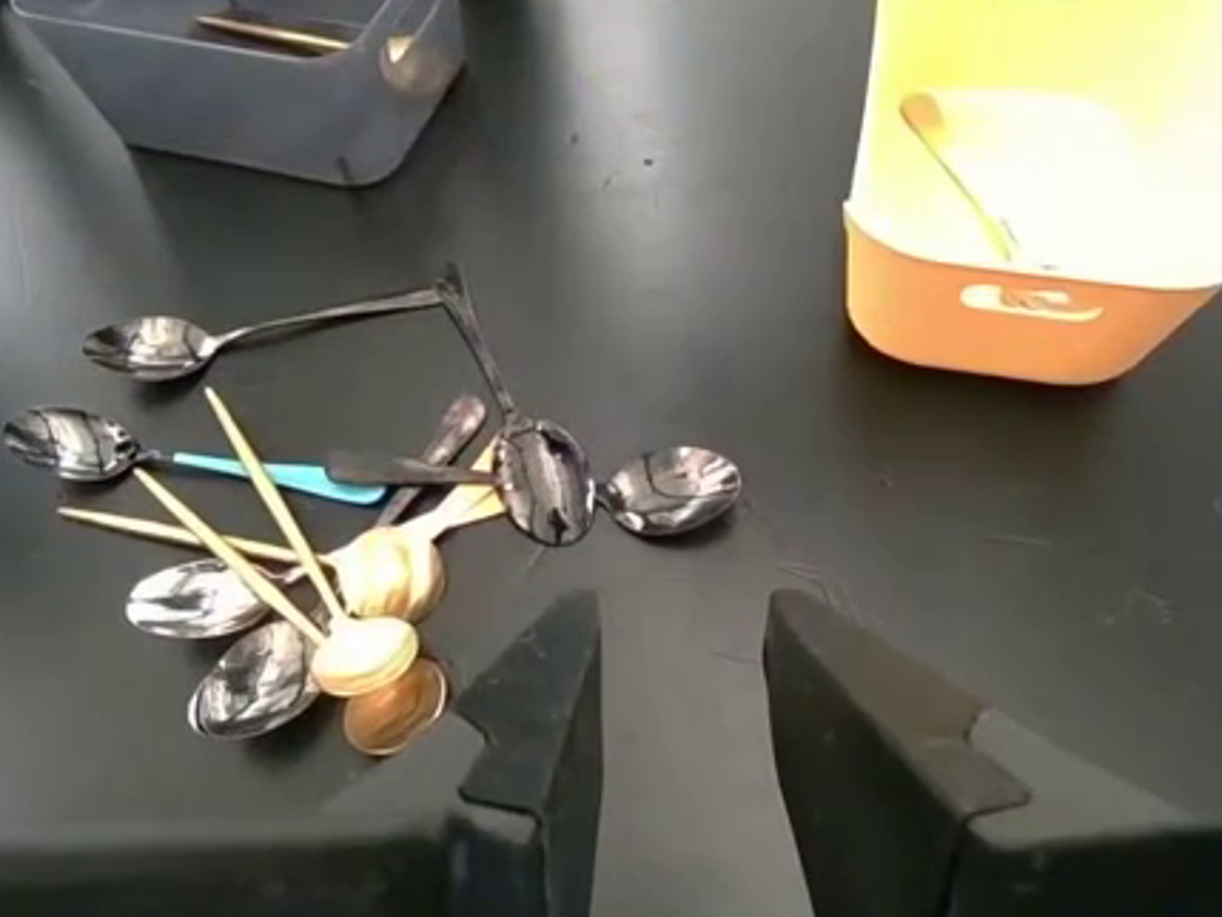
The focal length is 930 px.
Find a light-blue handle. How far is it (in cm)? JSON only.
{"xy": [300, 477], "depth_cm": 40.9}
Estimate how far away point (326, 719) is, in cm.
36.0
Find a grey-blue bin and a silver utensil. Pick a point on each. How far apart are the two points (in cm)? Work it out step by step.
Grey-blue bin: pixel (200, 92), depth ≈ 47.1 cm
Silver utensil: pixel (155, 346), depth ≈ 42.3 cm
Offset across the image ≈ 13.9 cm
Depth offset = 47.1 − 42.3 = 4.8 cm
Straight-line distance = √(offset across the image² + depth offset²) = √(13.9² + 4.8²) = 14.7 cm
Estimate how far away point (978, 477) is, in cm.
38.6
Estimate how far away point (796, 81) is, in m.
0.527
